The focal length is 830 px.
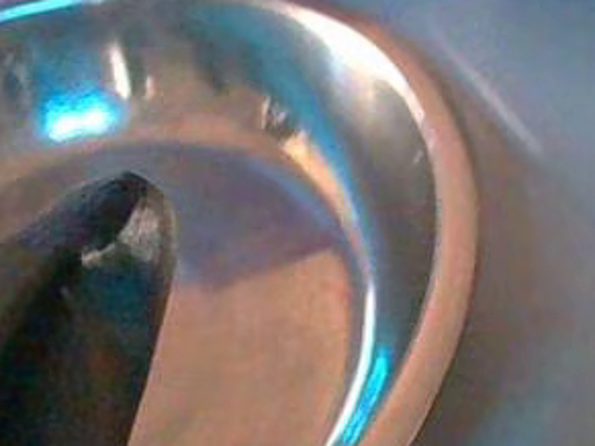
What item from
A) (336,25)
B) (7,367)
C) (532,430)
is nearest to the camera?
(7,367)

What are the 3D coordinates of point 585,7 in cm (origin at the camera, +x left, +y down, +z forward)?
(-6.5, -4.9, 17.8)

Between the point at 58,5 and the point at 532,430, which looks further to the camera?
the point at 58,5

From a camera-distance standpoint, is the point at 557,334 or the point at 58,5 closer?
the point at 557,334

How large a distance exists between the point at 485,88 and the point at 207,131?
0.194 ft

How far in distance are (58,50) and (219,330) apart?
76mm

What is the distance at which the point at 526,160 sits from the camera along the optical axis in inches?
5.88

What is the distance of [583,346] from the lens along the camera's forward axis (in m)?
0.120

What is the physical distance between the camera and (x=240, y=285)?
149 millimetres

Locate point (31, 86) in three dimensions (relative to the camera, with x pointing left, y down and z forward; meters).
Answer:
(0.057, -0.030, 0.182)

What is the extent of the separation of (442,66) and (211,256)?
65mm

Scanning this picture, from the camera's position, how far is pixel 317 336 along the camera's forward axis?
0.137 metres

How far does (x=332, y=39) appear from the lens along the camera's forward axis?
153 millimetres

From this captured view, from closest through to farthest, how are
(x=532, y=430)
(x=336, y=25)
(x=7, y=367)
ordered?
(x=7, y=367) → (x=532, y=430) → (x=336, y=25)

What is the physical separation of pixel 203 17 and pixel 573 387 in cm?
10.3

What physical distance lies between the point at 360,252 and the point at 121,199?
0.060 meters

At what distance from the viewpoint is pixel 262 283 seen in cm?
14.8

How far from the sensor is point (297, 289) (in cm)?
14.5

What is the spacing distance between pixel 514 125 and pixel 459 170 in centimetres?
3.8

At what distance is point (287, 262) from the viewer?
150 millimetres

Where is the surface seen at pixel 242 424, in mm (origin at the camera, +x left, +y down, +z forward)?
(8, 30, 130)

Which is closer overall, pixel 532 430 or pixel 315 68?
pixel 532 430

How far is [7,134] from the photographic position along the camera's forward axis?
0.184 meters
